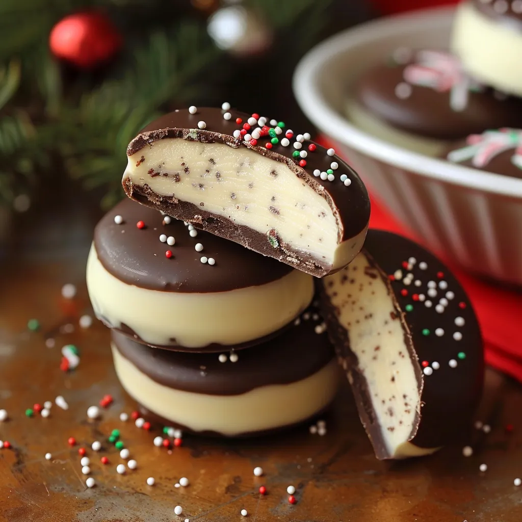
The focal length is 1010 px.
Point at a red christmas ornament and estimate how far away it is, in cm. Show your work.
Pixel: (85, 39)
Opposite edges: (49, 40), (121, 39)
Size in pixels = √((121 - 49)² + (40 - 39)²) = 72 px
True size ≈ 2.8 cm
Depth = focal length × true size / size in pixels = 1010 × 2.8 / 72 = 39.3 cm
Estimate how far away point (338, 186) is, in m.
0.290
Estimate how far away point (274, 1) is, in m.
0.448
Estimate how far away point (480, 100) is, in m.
0.419
